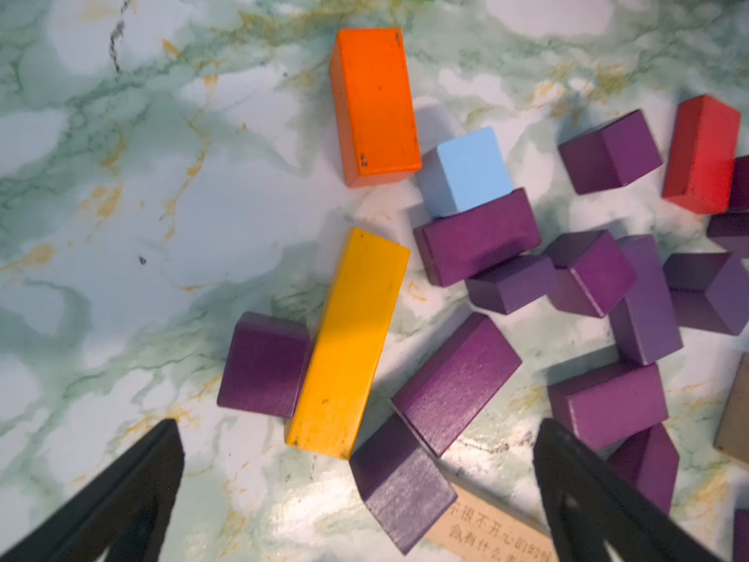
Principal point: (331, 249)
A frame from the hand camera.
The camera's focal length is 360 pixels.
Assuming camera axes x right, y down, z forward, what's the position vector of the yellow bar with respect to the gripper fingertips, in centimeters?
Answer:
[-0.2, -0.5, 6.4]
